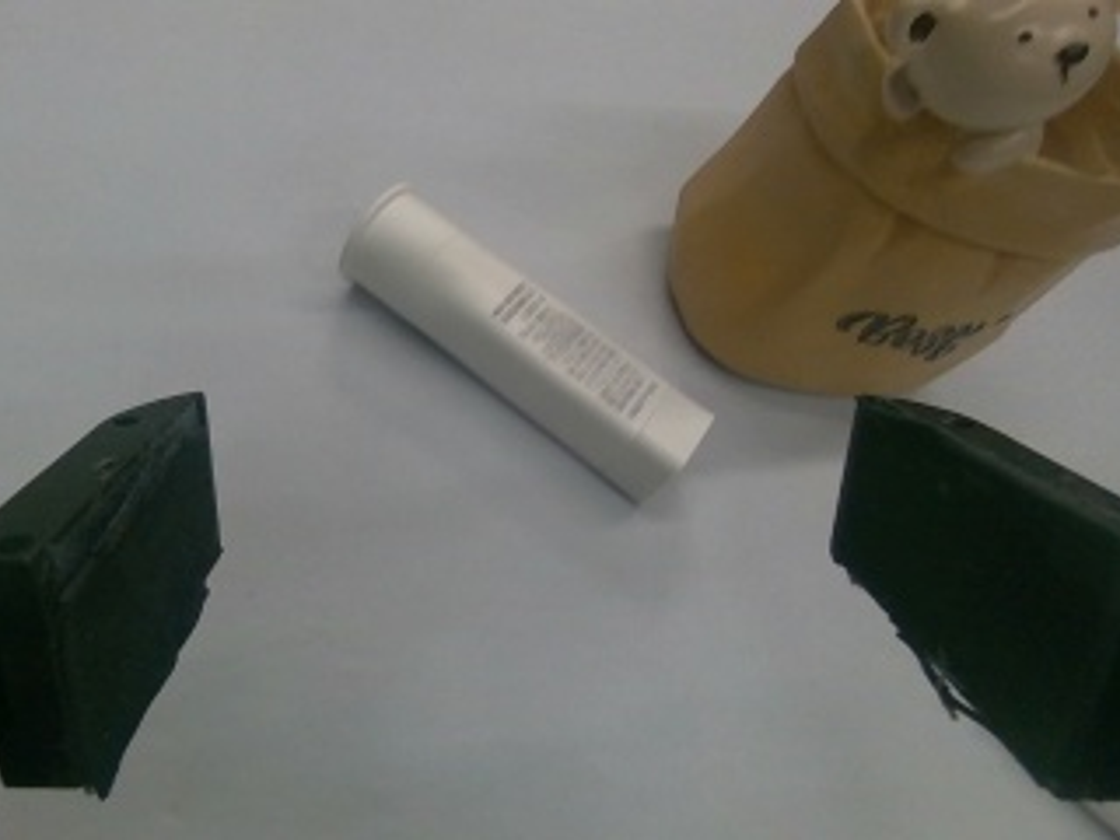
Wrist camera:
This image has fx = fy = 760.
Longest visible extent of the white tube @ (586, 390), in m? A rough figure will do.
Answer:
0.09 m
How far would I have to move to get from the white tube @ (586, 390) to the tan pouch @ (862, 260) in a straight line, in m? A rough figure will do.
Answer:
0.07 m
